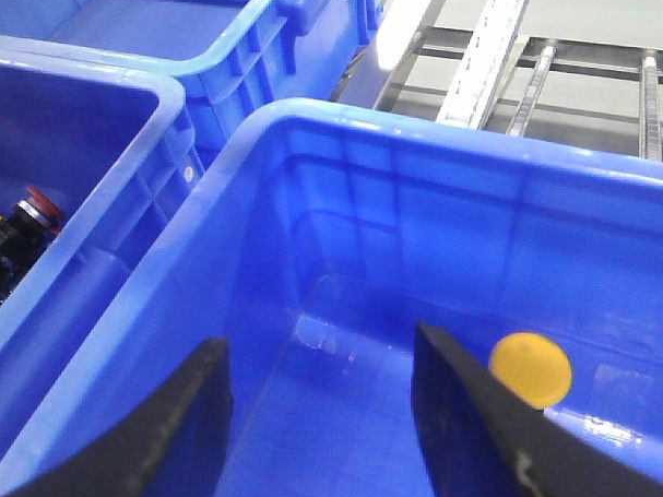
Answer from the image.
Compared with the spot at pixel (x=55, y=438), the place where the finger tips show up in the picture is higher.
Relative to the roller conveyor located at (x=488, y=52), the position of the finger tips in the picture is lower.
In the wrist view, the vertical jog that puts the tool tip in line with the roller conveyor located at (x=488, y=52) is 5 centimetres up.
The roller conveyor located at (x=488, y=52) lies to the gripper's right.
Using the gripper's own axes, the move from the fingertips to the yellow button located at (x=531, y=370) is 10 centimetres right, 8 centimetres down and 12 centimetres forward.
